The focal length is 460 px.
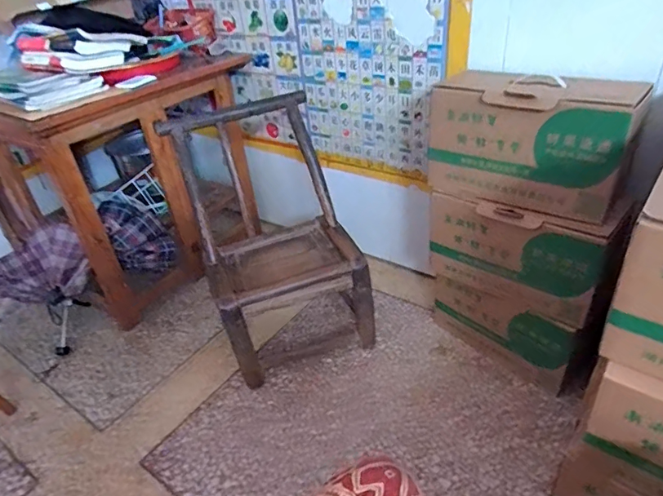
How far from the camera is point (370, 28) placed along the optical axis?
120.3 centimetres

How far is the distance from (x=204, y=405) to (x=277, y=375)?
0.653ft

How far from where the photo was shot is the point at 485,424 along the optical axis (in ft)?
3.514

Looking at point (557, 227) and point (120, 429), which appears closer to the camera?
point (557, 227)

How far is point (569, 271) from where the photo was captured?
96.2 cm

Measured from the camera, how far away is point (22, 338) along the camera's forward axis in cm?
144.4

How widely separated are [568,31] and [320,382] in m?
1.012

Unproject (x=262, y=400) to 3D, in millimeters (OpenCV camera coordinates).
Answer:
(-177, 391, 1182)

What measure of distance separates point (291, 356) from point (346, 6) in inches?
37.34

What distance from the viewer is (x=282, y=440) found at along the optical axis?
3.539ft

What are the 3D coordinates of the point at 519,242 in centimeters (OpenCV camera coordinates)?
(40.9, -1.2, 100.0)

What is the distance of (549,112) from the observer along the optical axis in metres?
0.840

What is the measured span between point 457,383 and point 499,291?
26.1 cm

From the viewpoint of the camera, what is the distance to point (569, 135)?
84.0cm

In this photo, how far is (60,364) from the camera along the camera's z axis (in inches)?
54.21

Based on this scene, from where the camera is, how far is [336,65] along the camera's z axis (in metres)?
1.317

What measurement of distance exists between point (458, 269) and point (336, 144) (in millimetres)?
600

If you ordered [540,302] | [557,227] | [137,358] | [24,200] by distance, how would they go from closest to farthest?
[557,227]
[540,302]
[137,358]
[24,200]

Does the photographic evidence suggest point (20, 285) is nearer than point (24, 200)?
Yes

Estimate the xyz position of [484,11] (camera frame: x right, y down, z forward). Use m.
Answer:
(0.339, -0.524, 1.020)

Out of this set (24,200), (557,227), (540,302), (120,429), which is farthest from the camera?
(24,200)

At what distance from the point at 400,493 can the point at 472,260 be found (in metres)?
0.734

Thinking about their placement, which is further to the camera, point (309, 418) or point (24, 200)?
point (24, 200)
